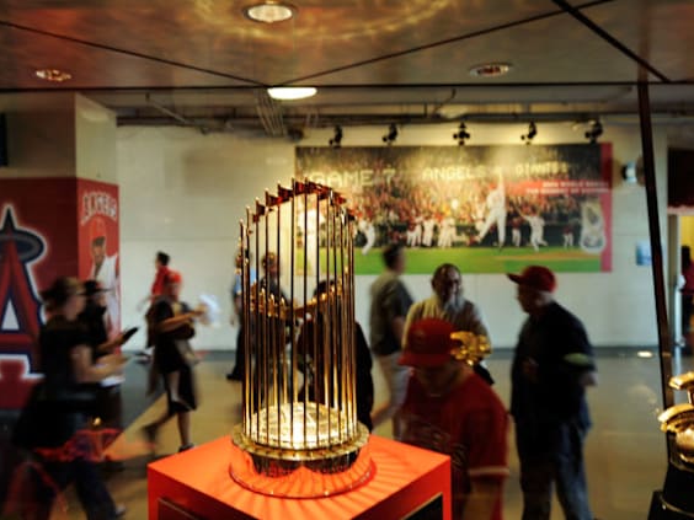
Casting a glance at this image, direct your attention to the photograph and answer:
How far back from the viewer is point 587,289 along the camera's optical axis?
321 inches

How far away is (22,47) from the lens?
1789 mm

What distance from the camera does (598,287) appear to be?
817cm

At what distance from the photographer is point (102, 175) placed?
5.59 metres

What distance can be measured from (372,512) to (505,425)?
4.12 feet

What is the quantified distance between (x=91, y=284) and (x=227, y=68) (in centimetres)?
193

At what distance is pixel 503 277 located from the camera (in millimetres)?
8047

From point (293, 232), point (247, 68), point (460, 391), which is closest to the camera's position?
point (293, 232)

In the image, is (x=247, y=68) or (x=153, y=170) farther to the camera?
(x=153, y=170)

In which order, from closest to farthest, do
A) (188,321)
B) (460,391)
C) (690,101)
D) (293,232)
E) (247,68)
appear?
1. (293,232)
2. (247,68)
3. (460,391)
4. (188,321)
5. (690,101)

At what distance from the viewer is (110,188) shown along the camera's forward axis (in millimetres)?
5753

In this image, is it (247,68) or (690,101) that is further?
(690,101)

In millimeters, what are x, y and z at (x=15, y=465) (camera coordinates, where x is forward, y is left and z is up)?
(3746, 2336, -1450)

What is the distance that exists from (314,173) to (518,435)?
5.57m

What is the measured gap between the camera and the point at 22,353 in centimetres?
506

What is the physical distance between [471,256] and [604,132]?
101 inches

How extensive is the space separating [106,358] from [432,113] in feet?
18.5

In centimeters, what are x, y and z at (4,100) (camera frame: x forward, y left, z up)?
(491, 317, 148)

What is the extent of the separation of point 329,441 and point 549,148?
24.2 ft

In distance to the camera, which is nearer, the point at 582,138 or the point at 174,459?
the point at 174,459

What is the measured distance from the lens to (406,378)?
148 inches

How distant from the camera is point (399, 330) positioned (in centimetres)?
373

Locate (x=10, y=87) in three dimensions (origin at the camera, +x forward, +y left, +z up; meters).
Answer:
(2.35, 1.49, 0.76)
